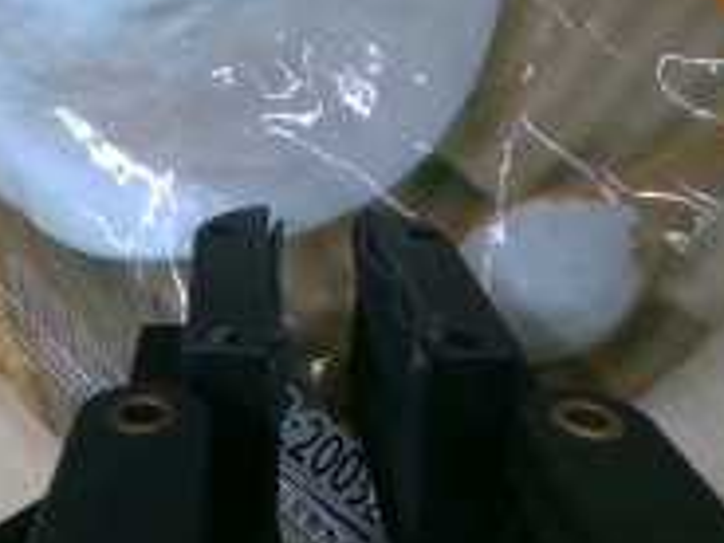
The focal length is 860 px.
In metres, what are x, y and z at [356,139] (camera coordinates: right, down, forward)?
(-0.001, -0.018, 0.119)

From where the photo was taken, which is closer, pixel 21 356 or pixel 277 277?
pixel 277 277

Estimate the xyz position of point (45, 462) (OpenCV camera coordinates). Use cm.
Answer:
(-4.5, 2.7, 11.8)

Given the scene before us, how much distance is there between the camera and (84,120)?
4.59 inches

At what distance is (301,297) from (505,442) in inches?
1.22

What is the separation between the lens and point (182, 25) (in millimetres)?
122

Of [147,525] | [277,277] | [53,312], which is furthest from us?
[53,312]

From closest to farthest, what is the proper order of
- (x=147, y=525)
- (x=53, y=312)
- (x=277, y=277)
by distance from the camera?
(x=147, y=525) → (x=277, y=277) → (x=53, y=312)

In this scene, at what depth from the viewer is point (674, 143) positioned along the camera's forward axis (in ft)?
0.40

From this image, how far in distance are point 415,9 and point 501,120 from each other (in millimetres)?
21

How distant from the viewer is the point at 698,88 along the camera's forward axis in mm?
123

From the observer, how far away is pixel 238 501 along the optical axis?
0.07 m

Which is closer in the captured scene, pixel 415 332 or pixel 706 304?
pixel 415 332

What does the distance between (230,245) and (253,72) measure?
0.144ft

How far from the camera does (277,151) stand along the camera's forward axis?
11.7 centimetres

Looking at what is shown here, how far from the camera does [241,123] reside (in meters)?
0.12

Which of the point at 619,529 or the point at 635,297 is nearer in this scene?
the point at 619,529

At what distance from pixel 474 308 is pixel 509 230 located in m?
0.04

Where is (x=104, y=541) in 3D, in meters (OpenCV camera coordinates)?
(-0.016, 0.017, 0.053)

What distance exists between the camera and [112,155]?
0.375 feet

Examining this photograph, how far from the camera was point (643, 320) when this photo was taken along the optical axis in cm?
11.9

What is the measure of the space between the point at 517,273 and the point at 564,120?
2.3 centimetres
